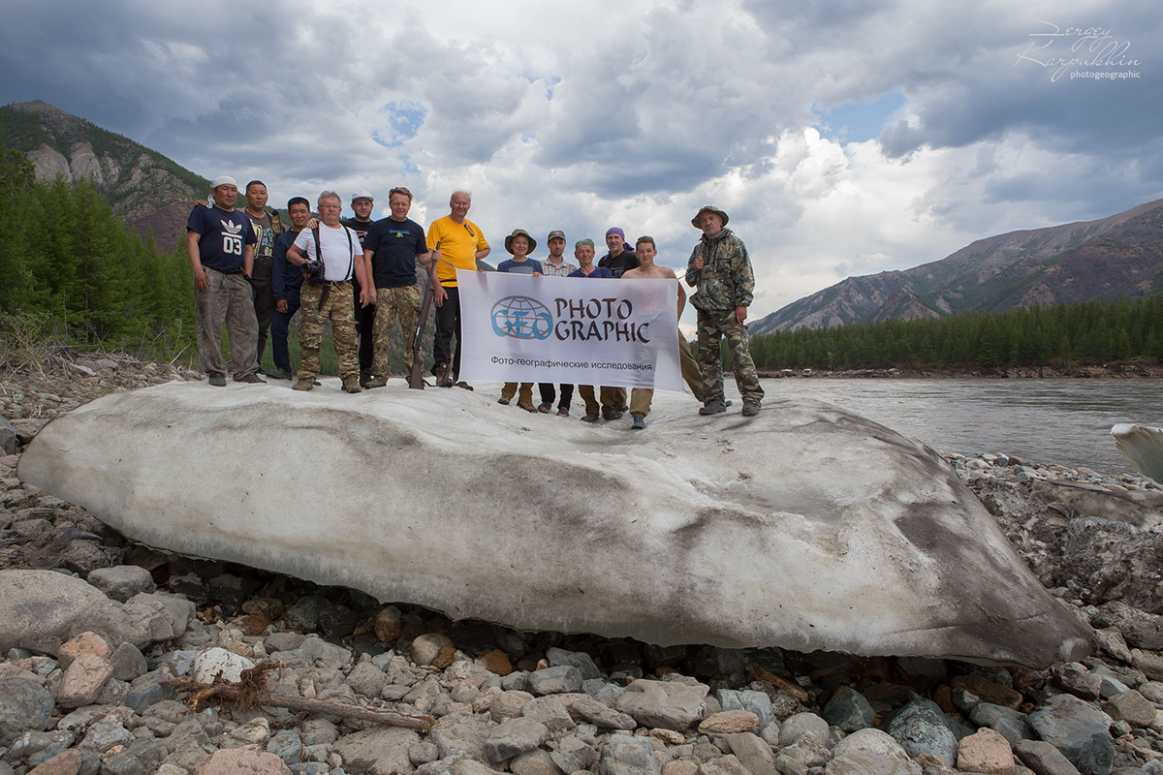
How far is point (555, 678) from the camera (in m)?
3.64
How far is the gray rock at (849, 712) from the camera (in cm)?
353.5
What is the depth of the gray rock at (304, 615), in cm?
440.6
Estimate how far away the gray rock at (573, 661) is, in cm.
390.8
